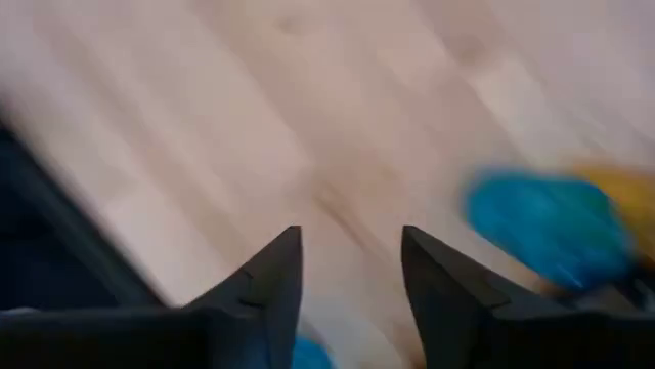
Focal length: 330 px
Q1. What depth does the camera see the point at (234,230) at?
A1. 29.9cm

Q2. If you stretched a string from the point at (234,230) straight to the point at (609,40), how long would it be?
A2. 33.6cm

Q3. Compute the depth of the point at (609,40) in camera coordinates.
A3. 25.1cm

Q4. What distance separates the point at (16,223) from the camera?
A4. 32.8cm

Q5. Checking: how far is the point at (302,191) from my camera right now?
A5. 28.8cm

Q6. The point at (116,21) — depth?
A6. 28.8cm

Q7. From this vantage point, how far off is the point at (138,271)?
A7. 31.3cm

